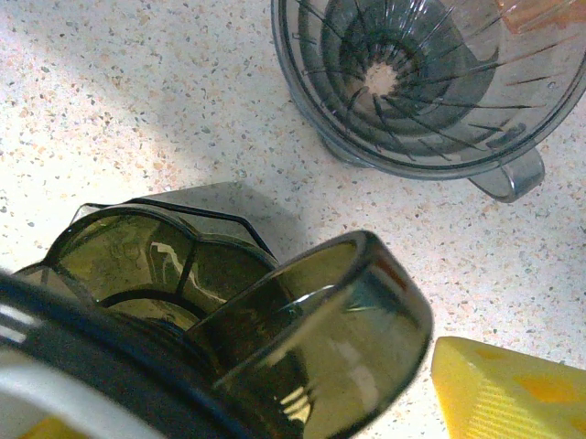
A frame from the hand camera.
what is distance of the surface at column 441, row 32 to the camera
6.2 in
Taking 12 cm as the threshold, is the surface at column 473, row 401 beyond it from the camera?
No
